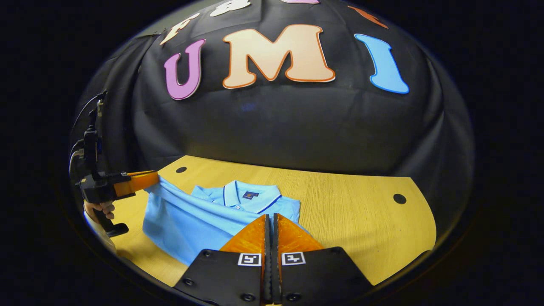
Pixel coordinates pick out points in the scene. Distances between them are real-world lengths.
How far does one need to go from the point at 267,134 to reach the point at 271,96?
146mm

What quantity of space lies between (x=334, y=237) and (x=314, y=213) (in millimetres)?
89

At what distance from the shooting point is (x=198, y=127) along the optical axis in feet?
1.632

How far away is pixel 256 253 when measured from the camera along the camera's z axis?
0.229 ft

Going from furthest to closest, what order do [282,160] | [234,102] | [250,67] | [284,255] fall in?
[282,160] → [234,102] → [250,67] → [284,255]

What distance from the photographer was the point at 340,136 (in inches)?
15.38

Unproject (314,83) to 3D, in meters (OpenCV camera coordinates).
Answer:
(0.125, -0.248, 0.334)

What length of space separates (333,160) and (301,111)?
21.7 cm

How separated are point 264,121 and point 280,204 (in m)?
0.294

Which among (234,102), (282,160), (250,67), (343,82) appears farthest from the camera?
(282,160)

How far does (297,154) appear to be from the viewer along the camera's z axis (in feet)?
1.529

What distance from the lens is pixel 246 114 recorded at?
434 mm

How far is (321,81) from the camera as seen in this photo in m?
0.327

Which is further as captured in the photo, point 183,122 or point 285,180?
point 183,122

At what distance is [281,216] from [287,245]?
0.055 m

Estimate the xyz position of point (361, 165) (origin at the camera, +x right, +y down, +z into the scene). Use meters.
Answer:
(0.326, 0.037, 0.416)

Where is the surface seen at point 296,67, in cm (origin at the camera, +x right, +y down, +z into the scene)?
(7.5, -30.5, 32.4)

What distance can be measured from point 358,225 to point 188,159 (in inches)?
30.49

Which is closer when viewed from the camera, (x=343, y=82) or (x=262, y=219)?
(x=262, y=219)

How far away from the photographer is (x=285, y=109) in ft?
1.300

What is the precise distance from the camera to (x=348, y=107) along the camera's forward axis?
33.9cm

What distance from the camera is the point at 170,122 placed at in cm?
51.0

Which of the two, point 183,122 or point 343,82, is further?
point 183,122
